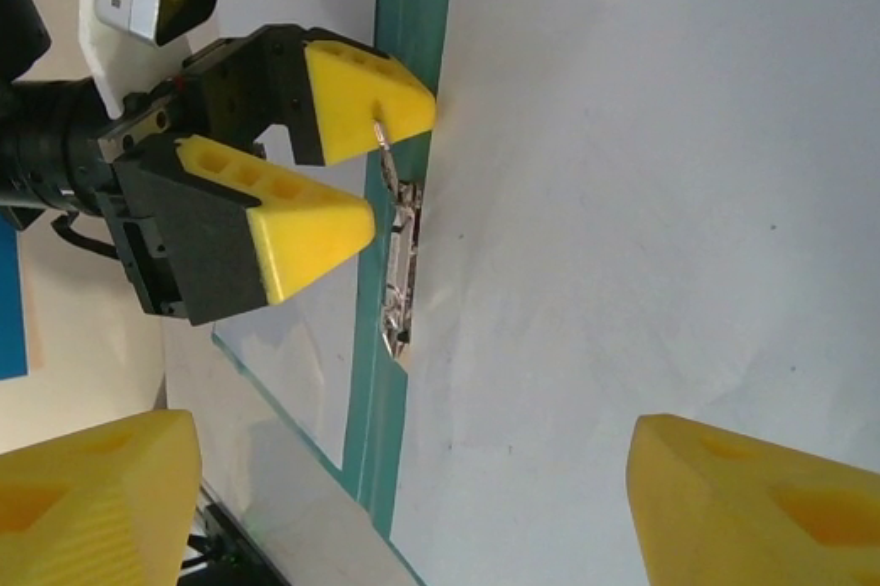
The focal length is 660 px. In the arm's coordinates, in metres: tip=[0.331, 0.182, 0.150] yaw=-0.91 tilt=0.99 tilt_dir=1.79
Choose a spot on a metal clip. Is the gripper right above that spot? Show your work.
Metal clip: pixel (405, 192)
Going straight down, the gripper lands at: (828, 305)
Error right in the image ~ -0.182 m
Error up in the image ~ 0.019 m
Image right, in the arm's axes = (cos(yaw), sin(yaw)) = (cos(-0.91), sin(-0.91)) = (0.614, -0.790)
Image up, in the arm's axes = (-sin(yaw), cos(yaw)) = (0.790, 0.614)
Move = error right * image right + error up * image up = -0.182 * (0.614, -0.790) + 0.019 * (0.790, 0.614) = (-0.097, 0.155) m
Goal = tip + move = (0.331, 0.182) + (-0.097, 0.155) = (0.234, 0.337) m
Distance to move = sqrt((-0.097)**2 + 0.155**2) = 0.183 m
Lined up (within 0.02 m)? 0.183 >= 0.02, so no
